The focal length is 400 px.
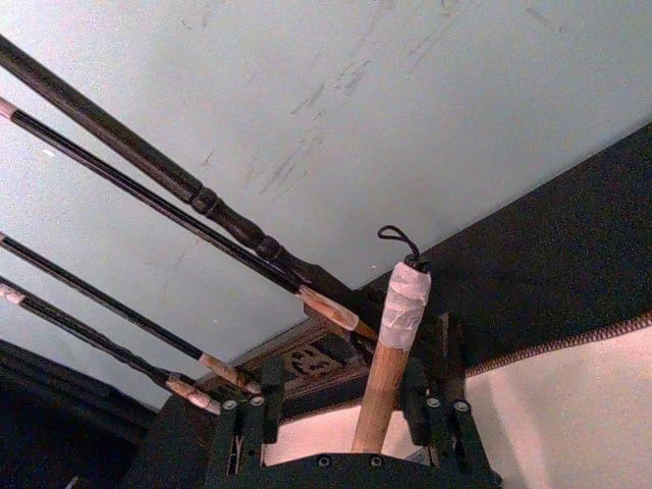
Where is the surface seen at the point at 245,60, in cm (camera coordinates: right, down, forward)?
(-6.1, -14.3, 31.0)

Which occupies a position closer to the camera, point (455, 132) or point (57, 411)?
point (455, 132)

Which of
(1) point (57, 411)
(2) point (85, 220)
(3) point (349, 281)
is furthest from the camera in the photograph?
(1) point (57, 411)

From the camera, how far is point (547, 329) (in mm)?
240

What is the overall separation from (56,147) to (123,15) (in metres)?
0.184

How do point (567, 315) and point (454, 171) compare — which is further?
point (454, 171)

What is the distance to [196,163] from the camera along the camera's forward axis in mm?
397

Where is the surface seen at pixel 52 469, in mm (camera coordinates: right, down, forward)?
(-581, 481, 852)

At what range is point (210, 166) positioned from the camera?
396mm

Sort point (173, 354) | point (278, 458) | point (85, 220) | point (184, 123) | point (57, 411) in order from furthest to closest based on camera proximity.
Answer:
point (57, 411) > point (173, 354) > point (85, 220) > point (278, 458) > point (184, 123)

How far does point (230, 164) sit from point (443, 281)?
22.6cm

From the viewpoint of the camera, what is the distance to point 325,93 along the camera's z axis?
314mm

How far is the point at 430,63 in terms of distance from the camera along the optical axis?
11.02 inches

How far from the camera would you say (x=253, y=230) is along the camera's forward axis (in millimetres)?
206

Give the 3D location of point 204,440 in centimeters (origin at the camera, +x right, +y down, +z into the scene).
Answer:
(-11.5, 18.9, 38.5)

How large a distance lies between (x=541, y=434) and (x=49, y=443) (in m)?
1.027

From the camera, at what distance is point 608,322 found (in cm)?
21.3

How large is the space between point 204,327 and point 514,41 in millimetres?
563

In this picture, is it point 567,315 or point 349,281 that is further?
point 349,281

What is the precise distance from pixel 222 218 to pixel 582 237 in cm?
22.6

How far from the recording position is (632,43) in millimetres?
244

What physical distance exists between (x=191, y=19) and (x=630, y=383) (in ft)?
1.162

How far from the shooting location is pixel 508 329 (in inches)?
10.33
